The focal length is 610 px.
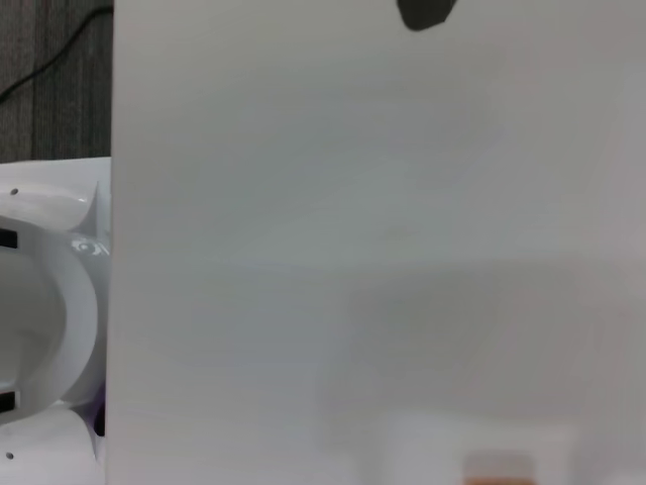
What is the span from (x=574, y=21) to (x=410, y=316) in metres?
0.117

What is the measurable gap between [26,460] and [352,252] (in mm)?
673

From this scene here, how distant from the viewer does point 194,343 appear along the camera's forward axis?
215 mm

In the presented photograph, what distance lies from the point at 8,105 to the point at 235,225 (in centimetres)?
101.4

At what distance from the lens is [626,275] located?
0.203 m

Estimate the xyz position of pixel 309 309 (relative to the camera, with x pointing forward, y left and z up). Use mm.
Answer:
(212, 7, -23)

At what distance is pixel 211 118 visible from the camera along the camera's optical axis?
0.223 meters

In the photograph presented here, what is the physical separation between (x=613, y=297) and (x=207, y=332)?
0.137 m

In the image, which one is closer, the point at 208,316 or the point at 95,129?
the point at 208,316

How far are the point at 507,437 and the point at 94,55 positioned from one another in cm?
103.9

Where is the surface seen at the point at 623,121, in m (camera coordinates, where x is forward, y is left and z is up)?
(0.208, -0.099, 0.041)

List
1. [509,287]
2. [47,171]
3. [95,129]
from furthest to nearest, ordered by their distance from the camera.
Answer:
[95,129] > [47,171] > [509,287]

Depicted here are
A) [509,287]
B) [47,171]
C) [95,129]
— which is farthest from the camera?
[95,129]

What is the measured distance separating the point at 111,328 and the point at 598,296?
167 millimetres

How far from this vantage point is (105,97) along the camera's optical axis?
1.039 meters

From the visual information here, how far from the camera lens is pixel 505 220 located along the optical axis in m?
0.208

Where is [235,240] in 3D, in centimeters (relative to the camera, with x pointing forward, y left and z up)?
(21.7, 3.3, 0.1)

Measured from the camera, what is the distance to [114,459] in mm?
213

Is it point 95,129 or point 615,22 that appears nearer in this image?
point 615,22

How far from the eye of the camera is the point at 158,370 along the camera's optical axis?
0.215 meters

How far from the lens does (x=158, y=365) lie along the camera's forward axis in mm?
215

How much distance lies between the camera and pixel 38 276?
0.608 meters

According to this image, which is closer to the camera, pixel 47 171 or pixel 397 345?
pixel 397 345
